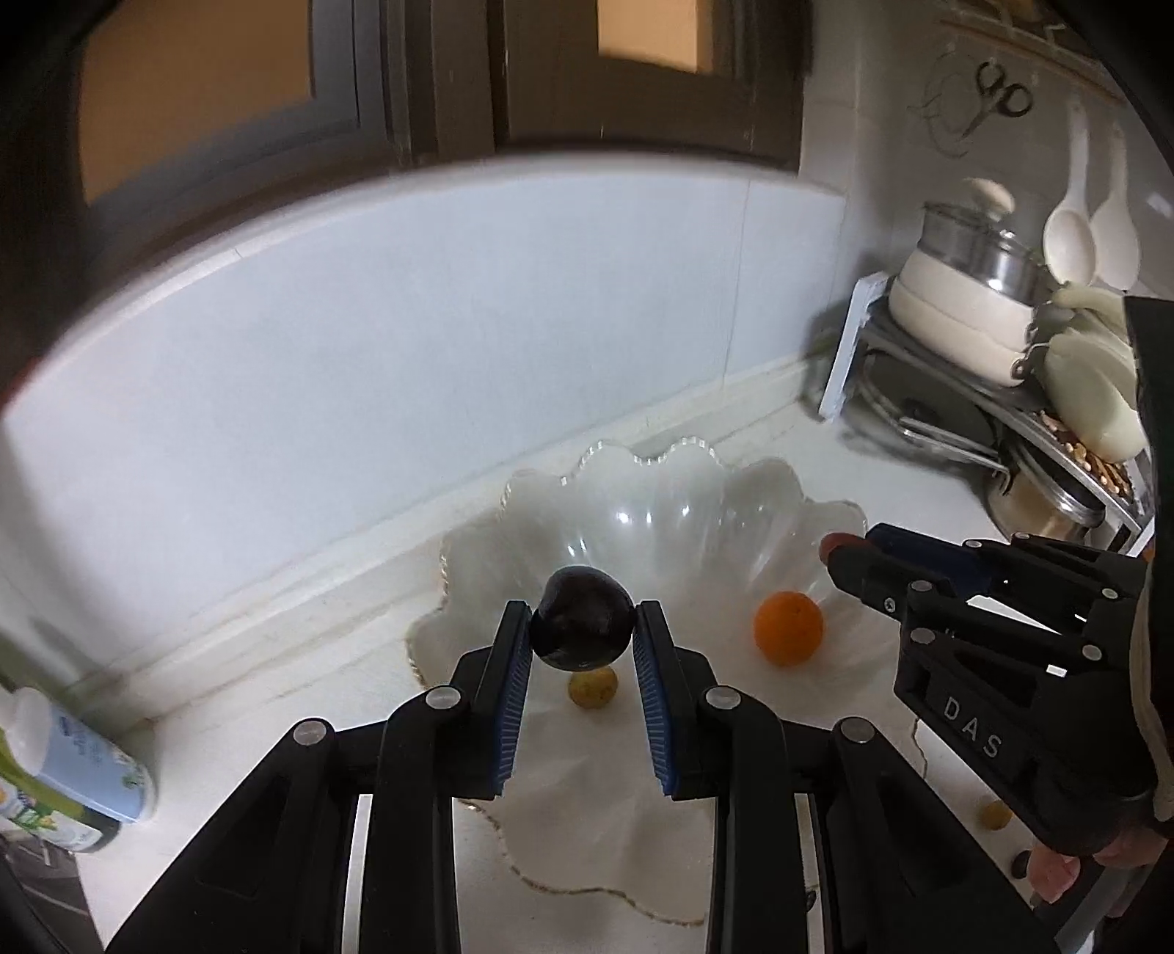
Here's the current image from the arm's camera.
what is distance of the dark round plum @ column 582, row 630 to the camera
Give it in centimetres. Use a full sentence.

The camera is 11.0 cm from the dark round plum @ column 582, row 630.

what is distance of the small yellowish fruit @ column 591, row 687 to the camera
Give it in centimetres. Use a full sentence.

The camera is 22.6 cm from the small yellowish fruit @ column 591, row 687.

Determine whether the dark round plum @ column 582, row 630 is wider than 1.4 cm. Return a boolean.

True

